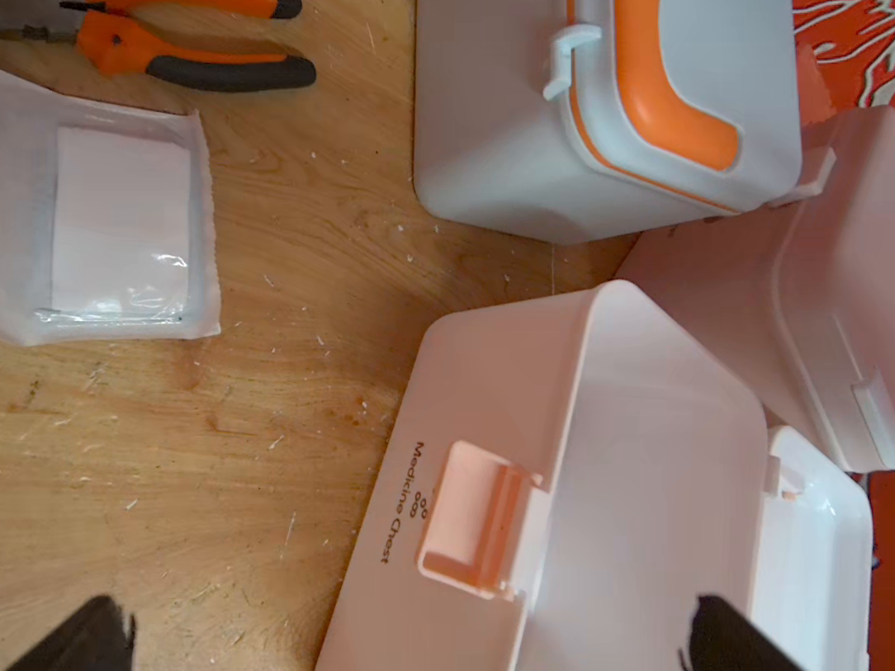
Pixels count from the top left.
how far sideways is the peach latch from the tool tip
Measured left/right from the fingertips, the peach latch sits 2.6 cm right.

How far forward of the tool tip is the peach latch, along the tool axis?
The peach latch lies ahead of the gripper tips, along the gripper axis, by 8.3 cm.

